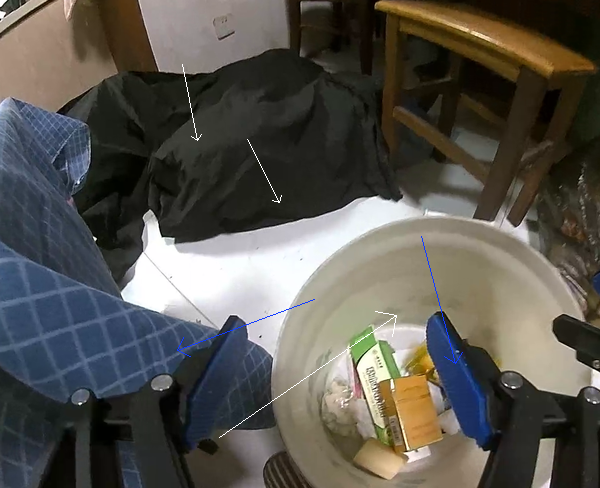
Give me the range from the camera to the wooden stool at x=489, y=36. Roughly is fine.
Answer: approx. 27 cm
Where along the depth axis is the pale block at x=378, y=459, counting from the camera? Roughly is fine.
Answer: approx. 26 cm
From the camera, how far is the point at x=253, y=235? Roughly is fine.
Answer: approx. 70 cm
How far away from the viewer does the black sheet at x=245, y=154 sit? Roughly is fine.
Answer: approx. 61 cm
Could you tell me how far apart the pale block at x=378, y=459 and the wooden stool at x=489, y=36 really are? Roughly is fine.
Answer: approx. 53 cm
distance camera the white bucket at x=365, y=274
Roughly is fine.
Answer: approx. 27 cm
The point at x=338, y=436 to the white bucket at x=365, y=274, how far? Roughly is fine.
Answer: approx. 20 cm
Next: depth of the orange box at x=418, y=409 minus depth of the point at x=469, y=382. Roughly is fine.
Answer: approx. 21 cm
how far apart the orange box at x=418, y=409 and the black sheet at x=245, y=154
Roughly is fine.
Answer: approx. 54 cm
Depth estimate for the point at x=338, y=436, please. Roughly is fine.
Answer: approx. 31 cm
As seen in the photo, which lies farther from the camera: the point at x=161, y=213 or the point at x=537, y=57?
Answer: the point at x=161, y=213
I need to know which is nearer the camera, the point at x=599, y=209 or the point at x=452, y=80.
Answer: the point at x=599, y=209
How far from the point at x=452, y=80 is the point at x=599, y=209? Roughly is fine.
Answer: approx. 44 cm
